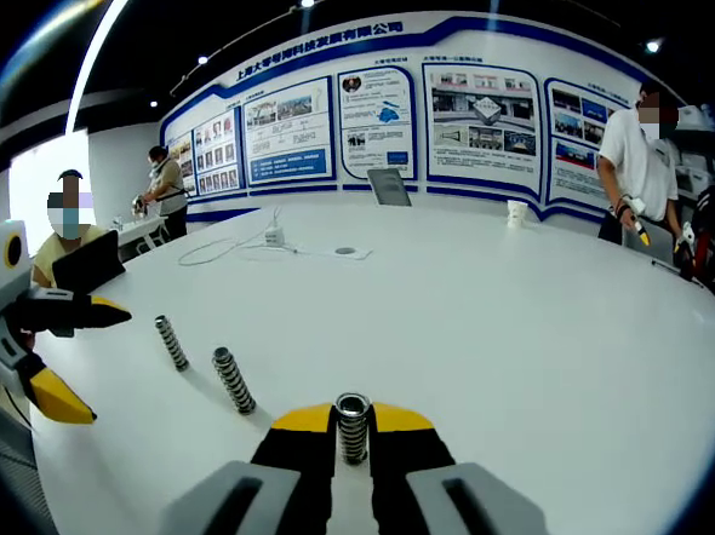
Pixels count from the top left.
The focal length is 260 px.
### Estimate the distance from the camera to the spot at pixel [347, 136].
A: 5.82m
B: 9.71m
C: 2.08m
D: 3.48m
C

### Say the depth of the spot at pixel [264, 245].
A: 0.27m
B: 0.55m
B

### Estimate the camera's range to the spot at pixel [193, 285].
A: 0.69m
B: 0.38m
B

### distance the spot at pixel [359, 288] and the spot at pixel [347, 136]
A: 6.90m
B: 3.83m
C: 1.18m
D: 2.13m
D

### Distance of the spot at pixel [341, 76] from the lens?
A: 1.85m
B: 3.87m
A

